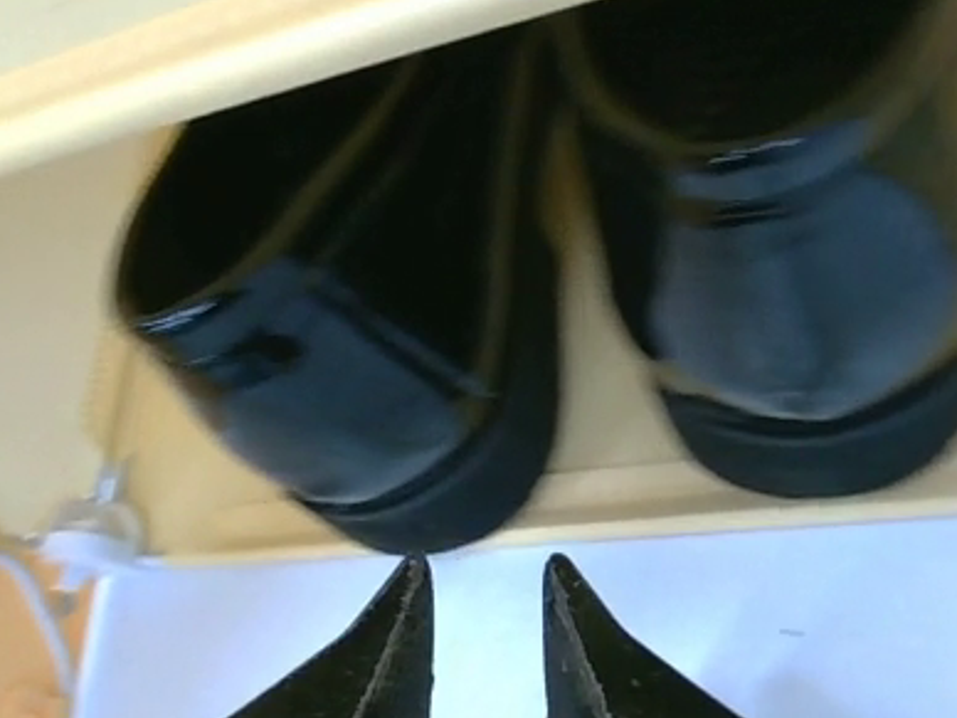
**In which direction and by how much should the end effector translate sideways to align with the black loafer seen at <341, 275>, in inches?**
left 1.1 in

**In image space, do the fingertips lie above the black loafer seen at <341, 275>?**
no

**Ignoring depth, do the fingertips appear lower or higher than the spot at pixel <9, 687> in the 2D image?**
higher

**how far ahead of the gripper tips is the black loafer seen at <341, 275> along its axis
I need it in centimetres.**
roughly 6.3 cm

